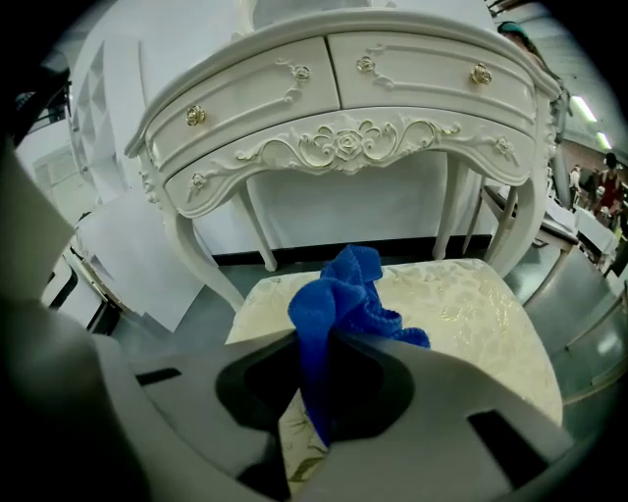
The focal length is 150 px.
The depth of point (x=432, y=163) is 18.3 in.
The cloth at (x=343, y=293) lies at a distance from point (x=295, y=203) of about 25.5 in.
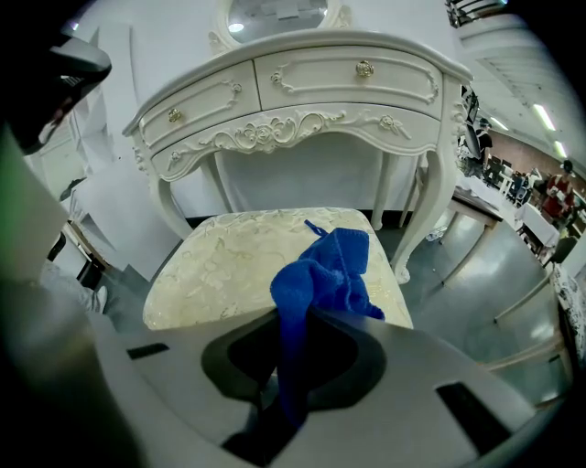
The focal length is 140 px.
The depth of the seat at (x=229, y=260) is 6.5 in.
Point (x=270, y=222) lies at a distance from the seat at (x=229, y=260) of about 3.5 in.
